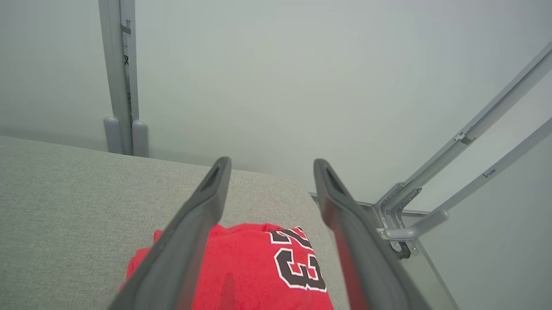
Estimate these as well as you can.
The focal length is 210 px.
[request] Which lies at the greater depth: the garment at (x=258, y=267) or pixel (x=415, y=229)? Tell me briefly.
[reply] As for the garment at (x=258, y=267) and pixel (x=415, y=229), the farther away is pixel (x=415, y=229).
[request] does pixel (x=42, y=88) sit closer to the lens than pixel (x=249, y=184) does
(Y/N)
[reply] N
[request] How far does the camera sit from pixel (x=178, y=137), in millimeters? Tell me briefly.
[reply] Pixel (x=178, y=137) sits 654 millimetres from the camera.
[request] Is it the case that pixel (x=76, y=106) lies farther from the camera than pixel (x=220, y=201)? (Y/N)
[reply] Y
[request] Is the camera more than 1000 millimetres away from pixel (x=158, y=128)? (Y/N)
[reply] N
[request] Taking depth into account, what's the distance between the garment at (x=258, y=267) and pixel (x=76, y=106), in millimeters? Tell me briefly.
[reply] The garment at (x=258, y=267) and pixel (x=76, y=106) sit about 653 millimetres from each other.
